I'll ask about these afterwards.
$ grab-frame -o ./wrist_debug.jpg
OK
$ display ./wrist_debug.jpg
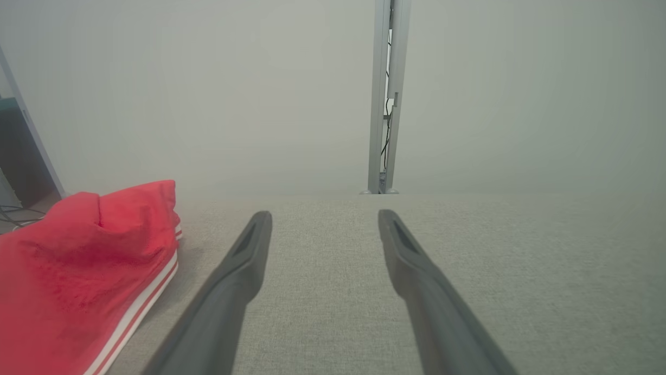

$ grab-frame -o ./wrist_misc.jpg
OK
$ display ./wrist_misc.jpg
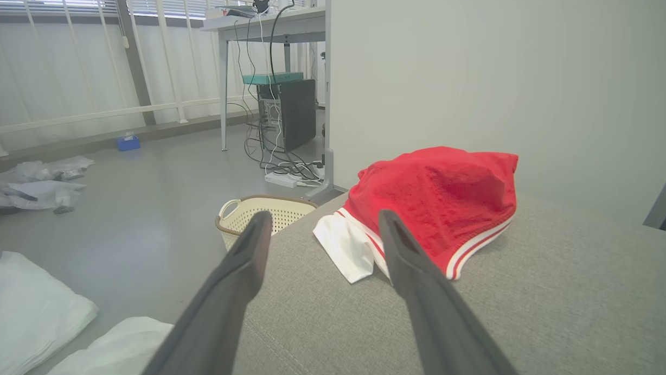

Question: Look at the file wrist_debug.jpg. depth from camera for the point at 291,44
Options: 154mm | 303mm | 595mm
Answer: 595mm

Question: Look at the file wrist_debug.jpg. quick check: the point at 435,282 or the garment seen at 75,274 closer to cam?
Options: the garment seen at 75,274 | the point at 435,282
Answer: the point at 435,282

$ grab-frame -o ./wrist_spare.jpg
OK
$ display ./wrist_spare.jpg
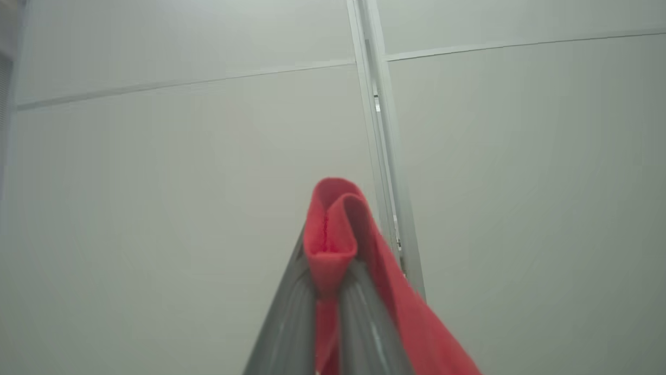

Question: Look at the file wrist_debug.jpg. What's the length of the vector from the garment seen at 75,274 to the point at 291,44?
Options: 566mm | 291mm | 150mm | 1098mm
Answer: 566mm

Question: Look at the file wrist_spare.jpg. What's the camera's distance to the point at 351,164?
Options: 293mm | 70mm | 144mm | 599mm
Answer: 599mm

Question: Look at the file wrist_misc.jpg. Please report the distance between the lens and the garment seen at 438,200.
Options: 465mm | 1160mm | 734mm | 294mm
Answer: 294mm

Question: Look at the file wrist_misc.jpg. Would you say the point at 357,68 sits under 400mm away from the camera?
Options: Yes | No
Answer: No

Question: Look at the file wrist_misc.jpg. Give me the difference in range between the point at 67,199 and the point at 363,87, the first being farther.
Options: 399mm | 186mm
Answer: 186mm

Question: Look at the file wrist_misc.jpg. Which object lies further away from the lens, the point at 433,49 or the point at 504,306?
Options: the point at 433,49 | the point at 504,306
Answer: the point at 433,49

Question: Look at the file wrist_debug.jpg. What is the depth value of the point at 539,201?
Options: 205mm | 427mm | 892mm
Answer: 427mm

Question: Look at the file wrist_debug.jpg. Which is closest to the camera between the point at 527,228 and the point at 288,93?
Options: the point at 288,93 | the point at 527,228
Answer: the point at 527,228

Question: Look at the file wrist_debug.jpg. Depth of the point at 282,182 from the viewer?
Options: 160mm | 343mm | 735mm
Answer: 735mm

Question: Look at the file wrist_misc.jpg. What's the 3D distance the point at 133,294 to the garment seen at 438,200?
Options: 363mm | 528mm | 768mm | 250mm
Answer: 768mm

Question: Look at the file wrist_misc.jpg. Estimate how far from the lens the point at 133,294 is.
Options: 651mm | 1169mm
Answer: 651mm

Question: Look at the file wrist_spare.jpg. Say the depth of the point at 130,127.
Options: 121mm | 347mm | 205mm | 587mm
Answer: 587mm

